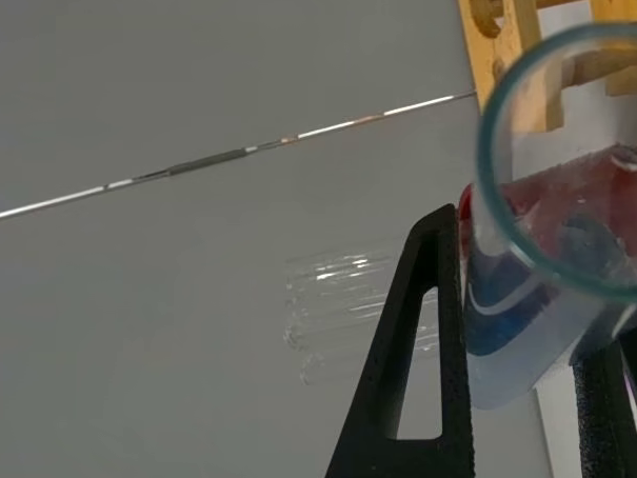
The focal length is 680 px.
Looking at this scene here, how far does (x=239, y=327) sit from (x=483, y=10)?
26.8 centimetres

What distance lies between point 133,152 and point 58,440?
172 mm

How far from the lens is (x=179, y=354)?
0.431 metres

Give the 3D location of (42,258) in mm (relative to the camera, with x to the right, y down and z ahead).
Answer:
(-146, 11, 404)

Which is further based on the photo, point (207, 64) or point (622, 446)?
point (207, 64)

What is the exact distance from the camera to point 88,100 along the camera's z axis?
1.288ft

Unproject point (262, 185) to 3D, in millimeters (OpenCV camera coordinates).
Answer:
(-31, -32, 422)

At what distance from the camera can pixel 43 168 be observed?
0.395 metres

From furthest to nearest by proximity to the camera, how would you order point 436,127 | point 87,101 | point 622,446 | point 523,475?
point 523,475, point 436,127, point 87,101, point 622,446

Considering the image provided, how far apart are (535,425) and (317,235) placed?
237mm

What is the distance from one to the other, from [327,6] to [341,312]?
8.13 inches

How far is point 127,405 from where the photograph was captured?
16.92 inches

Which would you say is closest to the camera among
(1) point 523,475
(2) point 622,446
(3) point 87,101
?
(2) point 622,446

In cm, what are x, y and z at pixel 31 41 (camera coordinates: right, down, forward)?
(-14.2, -10.0, 38.1)

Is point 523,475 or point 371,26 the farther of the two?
point 523,475

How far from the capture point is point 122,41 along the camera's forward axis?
1.281 feet

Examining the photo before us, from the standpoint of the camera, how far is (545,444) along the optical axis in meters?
0.515

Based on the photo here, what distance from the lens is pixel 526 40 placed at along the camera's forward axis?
8.10 inches

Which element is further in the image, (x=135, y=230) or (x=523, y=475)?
(x=523, y=475)

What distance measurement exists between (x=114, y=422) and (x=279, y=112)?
0.683ft

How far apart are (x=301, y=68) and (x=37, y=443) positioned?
0.264 metres

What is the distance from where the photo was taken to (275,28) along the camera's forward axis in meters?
0.406

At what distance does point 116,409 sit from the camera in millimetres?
428
